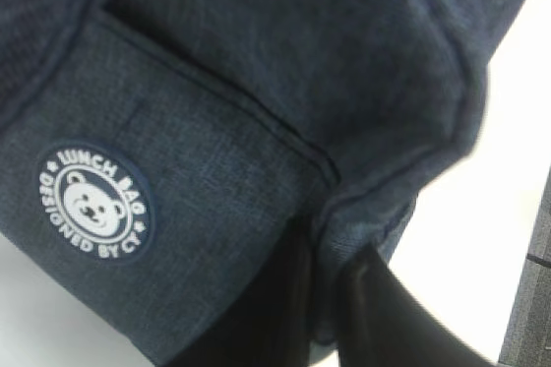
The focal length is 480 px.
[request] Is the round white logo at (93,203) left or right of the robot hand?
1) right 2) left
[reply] 2) left
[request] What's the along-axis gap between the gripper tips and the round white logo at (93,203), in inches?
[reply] 0.6 in
